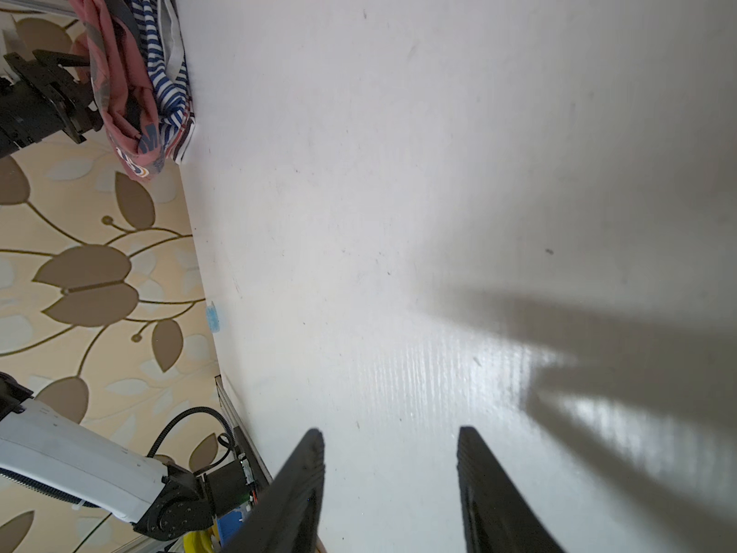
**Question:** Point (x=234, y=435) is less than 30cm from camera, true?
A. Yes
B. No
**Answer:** B.

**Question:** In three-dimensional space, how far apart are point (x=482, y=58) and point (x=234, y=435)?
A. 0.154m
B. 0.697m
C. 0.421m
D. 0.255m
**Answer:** B.

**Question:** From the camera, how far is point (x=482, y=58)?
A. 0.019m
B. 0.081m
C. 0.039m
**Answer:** B.

